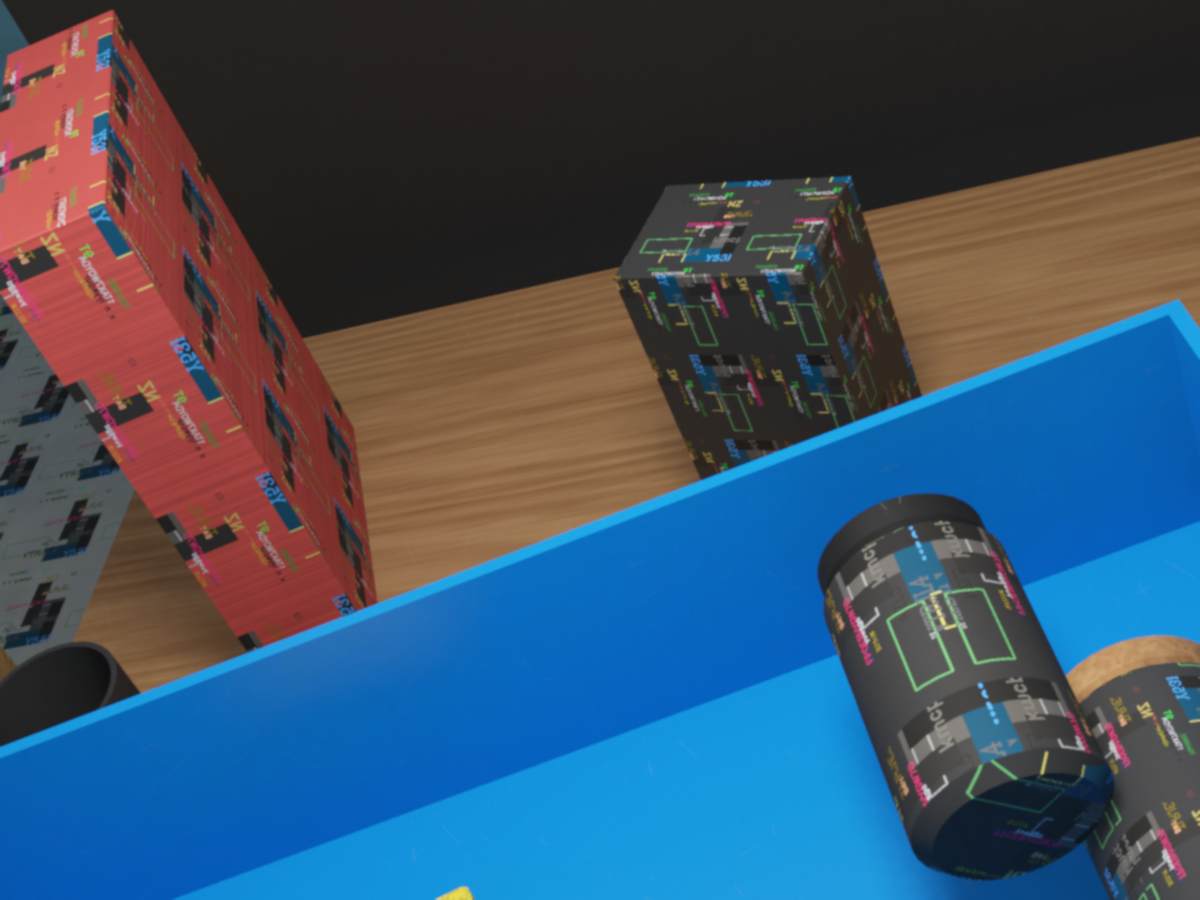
State how much farther from the camera the spot at (617,470) is than the jar seen at (960,691).
A. 25 centimeters
B. 36 centimeters

B

State how much farther from the camera the spot at (1035,424) is than the spot at (911,746).
A. 7 centimeters
B. 4 centimeters
C. 26 centimeters
D. 14 centimeters

D

State how much farther from the camera the spot at (367,670) is than the spot at (1128,814).
A. 162 centimeters
B. 75 centimeters
C. 35 centimeters
D. 16 centimeters

D

State how much farther from the camera the box seen at (764,316) is than the spot at (1113,812).
A. 17 centimeters
B. 5 centimeters
C. 9 centimeters
D. 2 centimeters

A

Is the separation between the spot at (1134,391) and the camera under 100 centimeters?
A. No
B. Yes

B

How far off is the spot at (617,470) from the spot at (1134,391)?
A. 31 centimeters
B. 66 centimeters

A

Work out how far the jar seen at (960,691) is from the box seen at (764,316).
A. 42 centimeters
B. 74 centimeters
C. 23 centimeters

C

Determine the distance from the spot at (367,670) to the spot at (1128,814).
A. 80 centimeters
B. 51 centimeters
C. 33 centimeters

C

